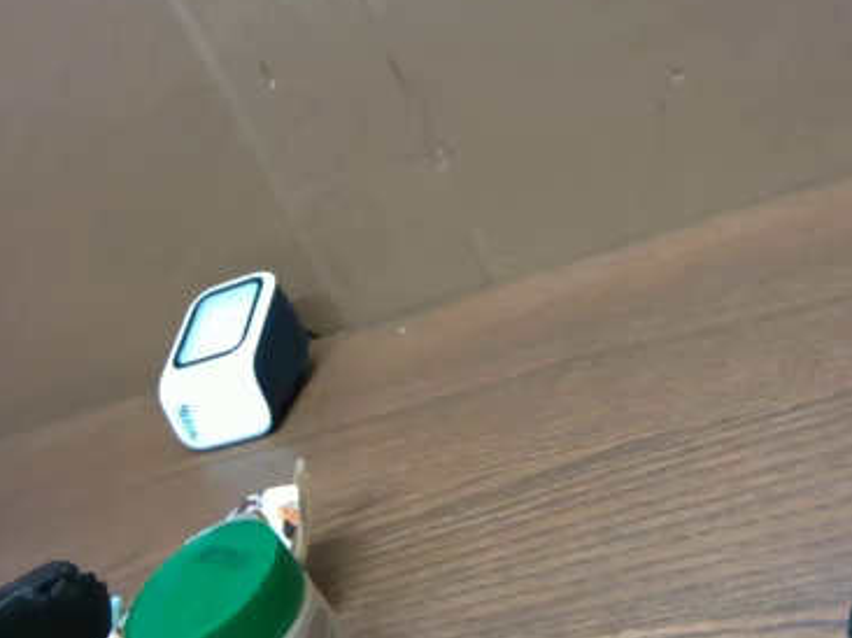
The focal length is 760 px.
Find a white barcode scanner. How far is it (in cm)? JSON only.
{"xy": [236, 364], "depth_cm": 56.0}
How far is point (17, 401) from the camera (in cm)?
81.5
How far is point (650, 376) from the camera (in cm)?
44.8
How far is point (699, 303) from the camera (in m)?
0.495
